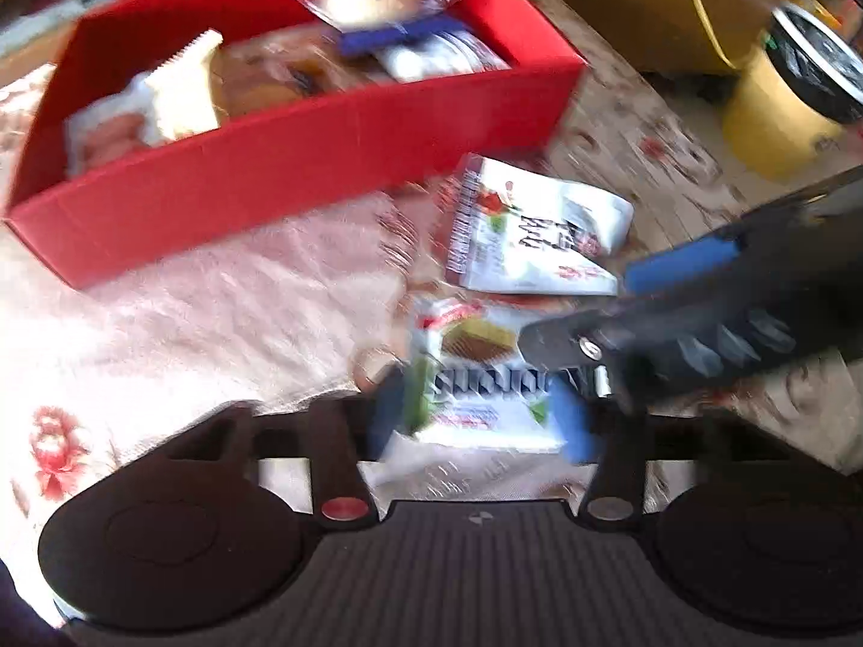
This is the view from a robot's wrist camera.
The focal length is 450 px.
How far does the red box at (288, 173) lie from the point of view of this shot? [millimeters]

181mm

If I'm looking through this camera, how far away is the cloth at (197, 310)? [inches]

7.0in

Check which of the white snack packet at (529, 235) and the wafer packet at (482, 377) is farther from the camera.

the white snack packet

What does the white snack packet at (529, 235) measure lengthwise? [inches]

3.5in

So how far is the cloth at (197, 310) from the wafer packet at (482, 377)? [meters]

0.133m

